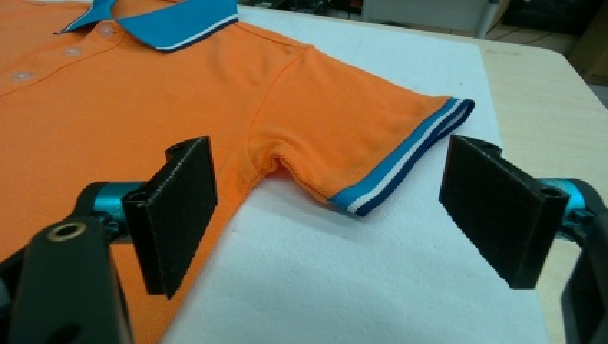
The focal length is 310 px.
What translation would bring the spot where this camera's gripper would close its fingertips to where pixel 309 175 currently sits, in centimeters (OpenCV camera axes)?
(-0.6, -0.4, 5.6)

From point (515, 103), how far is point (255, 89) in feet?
0.795

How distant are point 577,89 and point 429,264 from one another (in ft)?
1.020

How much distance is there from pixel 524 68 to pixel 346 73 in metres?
0.229

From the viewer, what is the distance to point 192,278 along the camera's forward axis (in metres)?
0.133

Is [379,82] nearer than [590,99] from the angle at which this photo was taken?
Yes

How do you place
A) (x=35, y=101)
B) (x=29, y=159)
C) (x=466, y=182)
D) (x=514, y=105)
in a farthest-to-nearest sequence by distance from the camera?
(x=514, y=105)
(x=35, y=101)
(x=29, y=159)
(x=466, y=182)

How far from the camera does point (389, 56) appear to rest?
0.310 meters

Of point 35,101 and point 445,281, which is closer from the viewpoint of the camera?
point 445,281

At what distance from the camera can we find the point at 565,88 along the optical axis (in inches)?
12.60

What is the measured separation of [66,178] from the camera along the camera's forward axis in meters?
0.172

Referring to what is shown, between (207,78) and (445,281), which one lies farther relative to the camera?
(207,78)

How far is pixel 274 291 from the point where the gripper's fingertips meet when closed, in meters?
0.052

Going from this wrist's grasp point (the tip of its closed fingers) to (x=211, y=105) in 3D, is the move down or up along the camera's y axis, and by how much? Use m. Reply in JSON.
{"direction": "up", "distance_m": 0.055}

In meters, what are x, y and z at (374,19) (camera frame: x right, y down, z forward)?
(0.391, -0.835, 1.701)

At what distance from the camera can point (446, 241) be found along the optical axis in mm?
152

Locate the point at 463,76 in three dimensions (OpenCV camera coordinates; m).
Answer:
(0.147, -0.087, 0.284)

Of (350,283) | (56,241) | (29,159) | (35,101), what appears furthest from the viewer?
(35,101)

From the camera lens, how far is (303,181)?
0.163 meters

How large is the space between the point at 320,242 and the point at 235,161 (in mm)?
71

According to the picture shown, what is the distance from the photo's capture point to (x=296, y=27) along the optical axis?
14.31 inches

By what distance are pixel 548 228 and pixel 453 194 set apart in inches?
1.21

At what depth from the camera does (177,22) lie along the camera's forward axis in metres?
0.308

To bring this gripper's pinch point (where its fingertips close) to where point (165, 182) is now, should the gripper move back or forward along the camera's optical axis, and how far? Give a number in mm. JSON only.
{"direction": "back", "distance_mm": 34}

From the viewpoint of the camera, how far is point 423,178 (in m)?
0.184

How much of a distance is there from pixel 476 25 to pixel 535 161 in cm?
164.5

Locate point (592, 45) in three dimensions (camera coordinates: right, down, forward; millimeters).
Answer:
(1588, -695, 1705)
